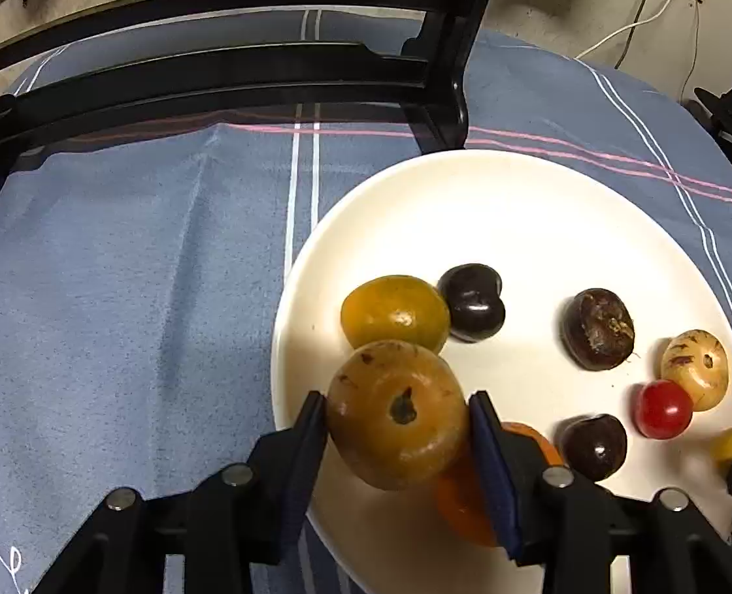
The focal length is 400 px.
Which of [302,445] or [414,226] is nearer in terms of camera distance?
[302,445]

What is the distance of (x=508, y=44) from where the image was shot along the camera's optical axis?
34.9 cm

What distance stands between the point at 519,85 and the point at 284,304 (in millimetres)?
297

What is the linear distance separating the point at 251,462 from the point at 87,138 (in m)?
0.274

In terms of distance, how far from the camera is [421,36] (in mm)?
233

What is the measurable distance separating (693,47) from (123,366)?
1355mm

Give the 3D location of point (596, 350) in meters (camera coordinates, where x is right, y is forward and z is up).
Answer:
(0.109, 0.167, -0.025)

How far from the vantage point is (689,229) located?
23.9cm

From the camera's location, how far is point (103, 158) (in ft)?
0.714

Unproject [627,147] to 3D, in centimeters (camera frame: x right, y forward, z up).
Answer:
(22.5, 27.8, 13.2)

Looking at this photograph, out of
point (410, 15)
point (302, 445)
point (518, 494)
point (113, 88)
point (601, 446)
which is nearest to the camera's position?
point (518, 494)

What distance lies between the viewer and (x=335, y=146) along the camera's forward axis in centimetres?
24.8

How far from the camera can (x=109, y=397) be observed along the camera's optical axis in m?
0.146

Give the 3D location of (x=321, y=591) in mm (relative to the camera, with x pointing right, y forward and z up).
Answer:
(-19, 122, -112)

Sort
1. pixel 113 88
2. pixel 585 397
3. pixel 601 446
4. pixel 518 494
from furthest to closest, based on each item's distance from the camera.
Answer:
pixel 113 88 > pixel 585 397 > pixel 601 446 > pixel 518 494

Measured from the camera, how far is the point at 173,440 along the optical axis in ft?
0.468

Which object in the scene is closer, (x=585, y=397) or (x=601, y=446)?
(x=601, y=446)

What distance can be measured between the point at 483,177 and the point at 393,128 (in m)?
0.087

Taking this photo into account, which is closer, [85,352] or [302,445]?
[302,445]

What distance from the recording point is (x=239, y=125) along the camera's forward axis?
9.55 inches

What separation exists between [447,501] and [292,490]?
0.064 m

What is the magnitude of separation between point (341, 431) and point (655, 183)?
31.6 centimetres

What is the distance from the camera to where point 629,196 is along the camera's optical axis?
0.246 meters
